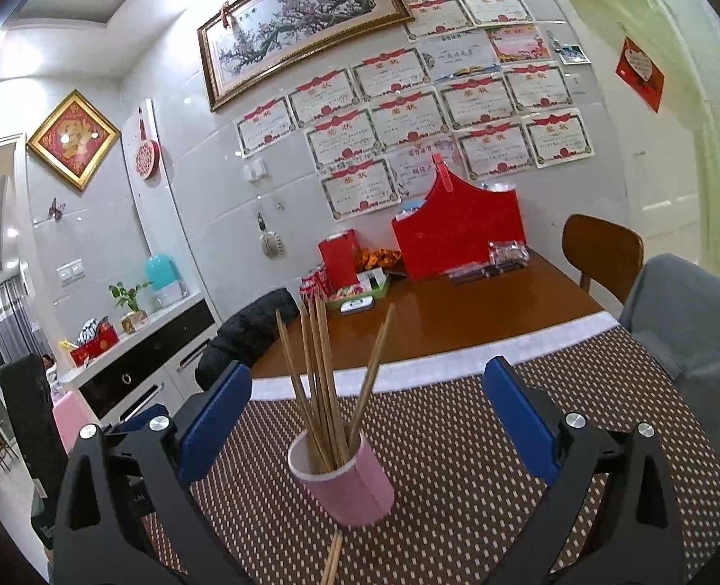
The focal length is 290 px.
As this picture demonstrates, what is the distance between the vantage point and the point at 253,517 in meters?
0.287

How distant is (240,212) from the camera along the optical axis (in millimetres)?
1229

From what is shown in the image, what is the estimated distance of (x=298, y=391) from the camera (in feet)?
0.987

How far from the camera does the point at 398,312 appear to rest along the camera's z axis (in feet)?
2.511

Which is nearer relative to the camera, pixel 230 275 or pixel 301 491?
pixel 301 491

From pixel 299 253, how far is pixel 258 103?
2.301ft

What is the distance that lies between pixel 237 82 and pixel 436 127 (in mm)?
906

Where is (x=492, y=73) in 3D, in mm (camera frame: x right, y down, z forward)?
(491, -811, 780)

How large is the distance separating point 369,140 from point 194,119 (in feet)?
3.005

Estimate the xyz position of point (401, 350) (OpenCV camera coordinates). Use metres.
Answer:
(0.084, 0.118, 0.585)

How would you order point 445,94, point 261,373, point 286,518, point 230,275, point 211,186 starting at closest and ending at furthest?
point 286,518 < point 261,373 < point 445,94 < point 211,186 < point 230,275

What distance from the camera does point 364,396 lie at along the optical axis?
0.259 meters

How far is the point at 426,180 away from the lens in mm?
1008

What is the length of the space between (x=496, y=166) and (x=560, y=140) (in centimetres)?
30.7

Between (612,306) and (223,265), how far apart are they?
1838 millimetres

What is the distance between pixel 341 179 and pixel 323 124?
0.240m

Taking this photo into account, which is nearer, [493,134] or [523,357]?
[523,357]

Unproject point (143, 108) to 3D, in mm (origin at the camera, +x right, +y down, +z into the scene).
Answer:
(-1271, -1037, 1086)

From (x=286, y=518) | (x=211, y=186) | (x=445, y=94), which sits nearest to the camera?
(x=286, y=518)

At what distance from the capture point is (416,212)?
86.8 cm

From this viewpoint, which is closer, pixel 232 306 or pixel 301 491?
pixel 301 491

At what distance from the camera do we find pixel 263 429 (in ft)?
1.537

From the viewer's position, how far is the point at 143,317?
106.6cm
